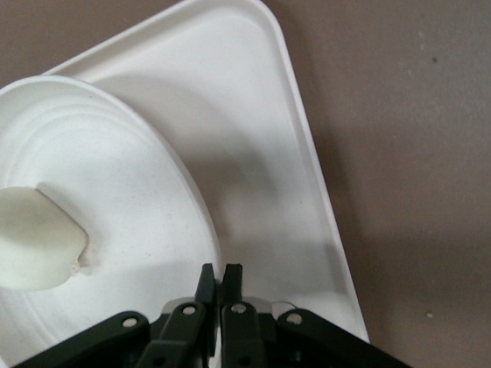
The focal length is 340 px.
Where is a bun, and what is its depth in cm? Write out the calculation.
Pixel: (24, 241)
Endpoints: (19, 289), (40, 191)
Span in the image = √((40 − 19)² + (289 − 191)²) = 100 px
Real span ≈ 5.1 cm
Depth = focal length × real span ÷ span in the image = 340 × 5.1 ÷ 100 = 17.3 cm
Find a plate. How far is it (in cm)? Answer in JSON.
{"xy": [137, 202], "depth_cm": 17.5}
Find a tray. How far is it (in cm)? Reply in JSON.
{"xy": [251, 115], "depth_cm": 16.5}
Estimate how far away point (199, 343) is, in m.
0.104
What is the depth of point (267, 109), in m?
0.162
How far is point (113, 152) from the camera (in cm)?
17.4
